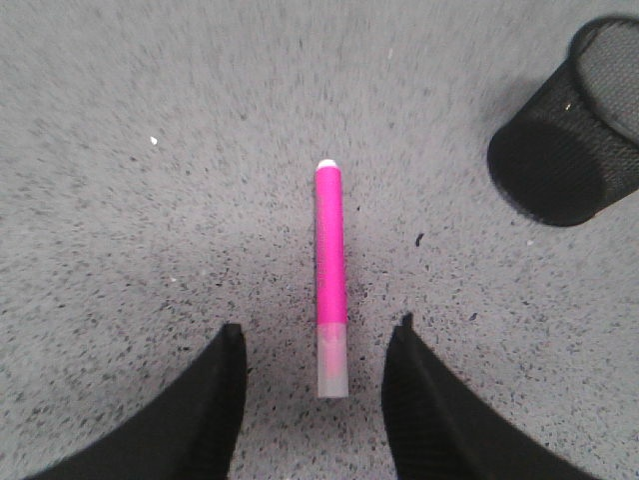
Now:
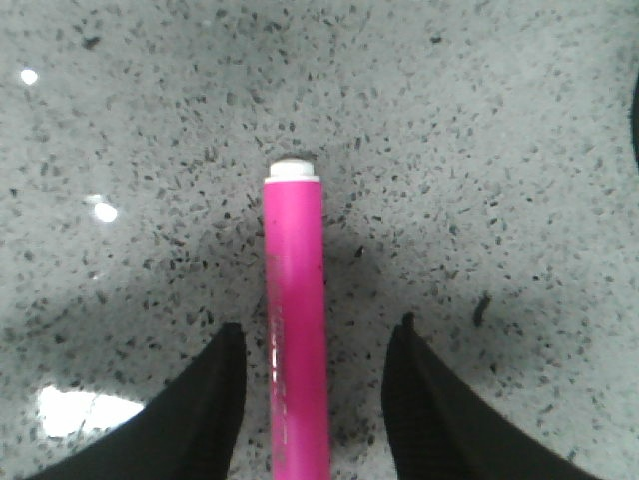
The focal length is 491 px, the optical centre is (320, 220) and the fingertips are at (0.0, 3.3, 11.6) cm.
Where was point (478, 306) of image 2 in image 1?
[417, 238]
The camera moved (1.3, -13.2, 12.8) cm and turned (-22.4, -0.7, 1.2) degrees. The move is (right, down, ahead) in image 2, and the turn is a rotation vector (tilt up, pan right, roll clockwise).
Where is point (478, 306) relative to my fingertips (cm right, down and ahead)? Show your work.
In image 1: (417, 238)
Lens distortion: small
With the camera's turn undone = (417, 238) rotated by (22.4, 0.7, -1.2) degrees = (428, 36)
Parallax in y = 36 - 306 = -270 px
Pixels from centre = 36 - 220 = -184 px
Depth = (focal length × move down - pixels from centre × move ahead) / parallax = (491 × (-13.2) - (-184) × 12.8) / (-270) = (-6481.2 - (-2355.2)) / (-270) = -4126 / (-270) = 15.3 cm
Right of the camera = (x - centre x) × depth / focal length = (478 - 320) × 15.3 / 491 = 4.9 cm
Down from the camera = (y - centre y) × depth / focal length = (306 - 220) × 15.3 / 491 = 2.7 cm
Offset = (right, down, depth) - fingertips = (4.9, 2.7, 15.3) - (0.0, 3.3, 11.6) = (4.9, -0.6, 3.7) cm
If I closed now, would that point be between the fingertips? no
